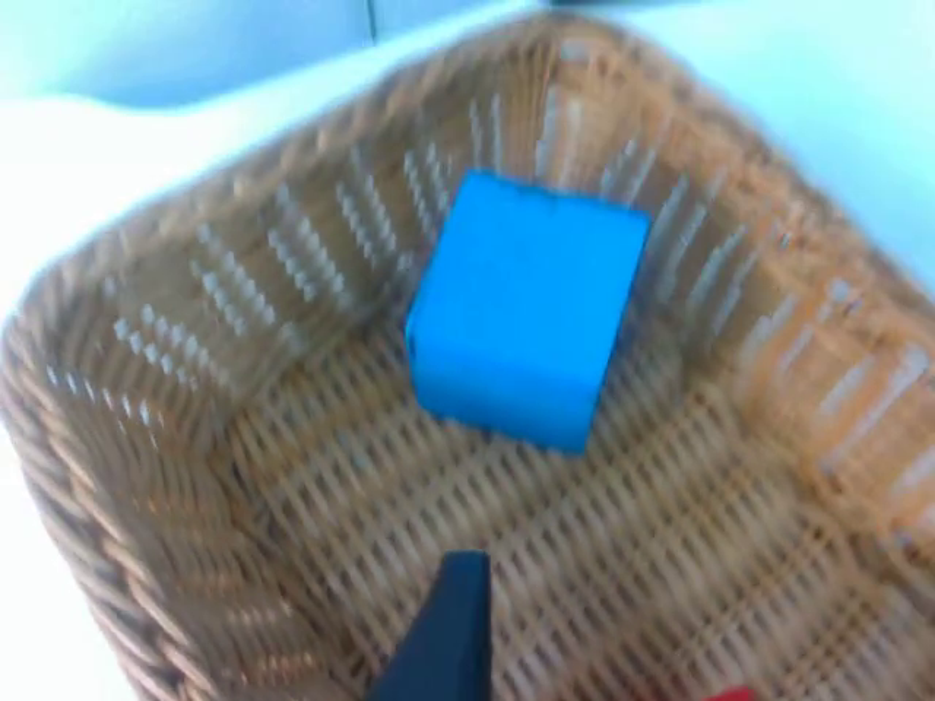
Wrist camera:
Hit the basket near 252,495 sideways toward the nearest side edge of the frame. Which way is that, left or right?
Left
Sorting the image centre and the basket near 252,495 by x descending, which comes first, the centre or the object?
The centre
